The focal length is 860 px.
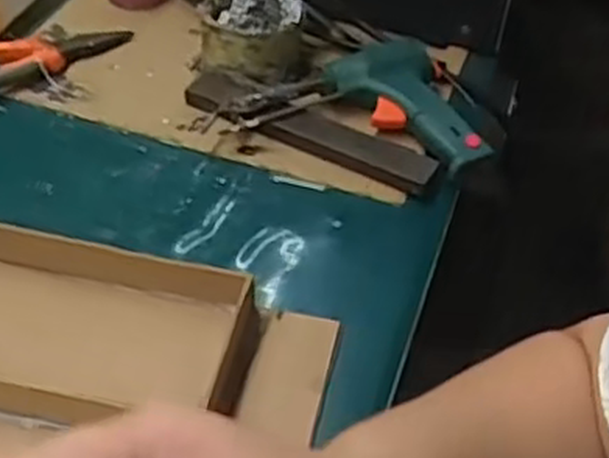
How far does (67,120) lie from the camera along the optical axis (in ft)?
2.215

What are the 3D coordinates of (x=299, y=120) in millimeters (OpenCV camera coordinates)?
(-3, -82, 654)

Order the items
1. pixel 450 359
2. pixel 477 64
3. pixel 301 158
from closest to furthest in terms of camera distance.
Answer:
1. pixel 301 158
2. pixel 477 64
3. pixel 450 359

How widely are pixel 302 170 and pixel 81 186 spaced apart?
15.8 cm

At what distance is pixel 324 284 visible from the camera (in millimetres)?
589

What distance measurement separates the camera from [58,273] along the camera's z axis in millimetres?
553

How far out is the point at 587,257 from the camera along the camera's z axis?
1.485 meters

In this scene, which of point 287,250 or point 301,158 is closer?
point 287,250

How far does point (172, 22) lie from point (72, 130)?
0.523 ft

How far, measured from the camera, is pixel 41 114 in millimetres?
680

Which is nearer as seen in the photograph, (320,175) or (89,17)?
(320,175)

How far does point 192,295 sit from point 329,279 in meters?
0.101

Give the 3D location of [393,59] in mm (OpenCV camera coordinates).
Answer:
(70, -134, 680)

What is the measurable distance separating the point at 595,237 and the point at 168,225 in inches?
41.58

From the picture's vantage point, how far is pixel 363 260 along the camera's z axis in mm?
597

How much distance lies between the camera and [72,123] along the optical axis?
2.211ft

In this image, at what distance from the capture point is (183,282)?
0.532 metres

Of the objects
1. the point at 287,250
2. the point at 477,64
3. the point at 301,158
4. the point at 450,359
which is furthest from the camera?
the point at 450,359

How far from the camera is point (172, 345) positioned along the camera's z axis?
1.749 ft

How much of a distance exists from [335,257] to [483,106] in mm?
233

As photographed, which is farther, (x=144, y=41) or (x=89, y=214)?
(x=144, y=41)

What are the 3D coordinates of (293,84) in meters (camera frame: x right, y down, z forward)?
(-0.008, -0.112, 0.668)

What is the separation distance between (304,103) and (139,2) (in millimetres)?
220
